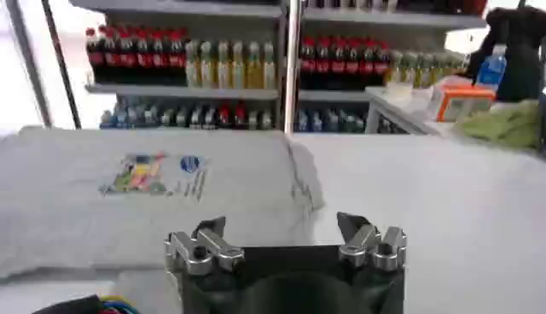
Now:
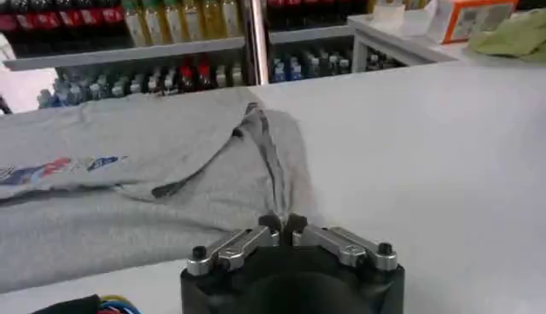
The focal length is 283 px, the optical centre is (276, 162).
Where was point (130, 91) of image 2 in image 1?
[176, 121]
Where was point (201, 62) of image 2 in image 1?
[237, 106]
